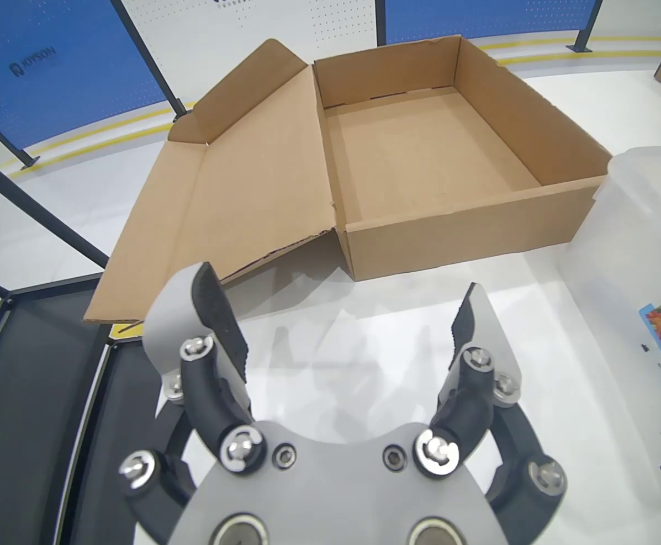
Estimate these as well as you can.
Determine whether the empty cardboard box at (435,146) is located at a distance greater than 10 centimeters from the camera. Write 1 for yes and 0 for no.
1
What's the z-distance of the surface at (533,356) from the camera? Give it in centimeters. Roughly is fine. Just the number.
18
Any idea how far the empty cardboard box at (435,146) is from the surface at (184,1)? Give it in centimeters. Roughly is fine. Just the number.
152
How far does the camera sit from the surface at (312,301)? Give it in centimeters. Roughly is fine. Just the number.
23
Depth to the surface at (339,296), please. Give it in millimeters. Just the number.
232
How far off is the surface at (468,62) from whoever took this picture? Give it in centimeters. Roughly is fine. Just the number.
34
